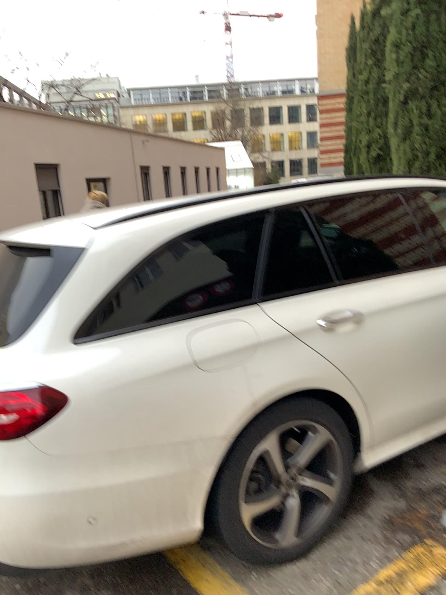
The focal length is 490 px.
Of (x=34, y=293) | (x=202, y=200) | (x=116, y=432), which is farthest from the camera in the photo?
(x=202, y=200)

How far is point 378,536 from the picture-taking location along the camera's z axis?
202cm

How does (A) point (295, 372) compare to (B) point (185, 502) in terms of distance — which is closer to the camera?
(B) point (185, 502)

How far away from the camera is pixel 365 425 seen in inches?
81.6

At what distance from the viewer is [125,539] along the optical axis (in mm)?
1613

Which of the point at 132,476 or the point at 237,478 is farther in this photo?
the point at 237,478

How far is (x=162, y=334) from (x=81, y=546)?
0.71 meters

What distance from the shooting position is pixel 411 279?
2.23 metres

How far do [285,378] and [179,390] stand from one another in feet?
1.36

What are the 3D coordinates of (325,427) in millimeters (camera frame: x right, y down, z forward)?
(411, 543, 1962)

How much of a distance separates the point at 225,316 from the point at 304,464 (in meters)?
0.69

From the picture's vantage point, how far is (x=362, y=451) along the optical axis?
211 cm

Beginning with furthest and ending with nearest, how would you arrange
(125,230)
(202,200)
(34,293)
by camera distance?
(202,200) > (125,230) > (34,293)

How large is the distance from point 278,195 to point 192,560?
1.54m

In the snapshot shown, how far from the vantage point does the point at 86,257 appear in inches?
67.1

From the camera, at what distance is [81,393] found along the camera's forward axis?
4.98 ft

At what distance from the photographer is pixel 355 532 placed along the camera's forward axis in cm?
206

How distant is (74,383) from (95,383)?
6 cm

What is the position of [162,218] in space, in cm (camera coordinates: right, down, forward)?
(-23, -28, 189)

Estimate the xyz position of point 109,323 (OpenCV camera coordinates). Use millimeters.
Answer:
(-382, 109, 1672)

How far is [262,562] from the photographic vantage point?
1.89 m

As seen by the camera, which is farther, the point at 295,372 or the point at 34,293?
the point at 295,372

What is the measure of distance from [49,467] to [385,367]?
1.36 m
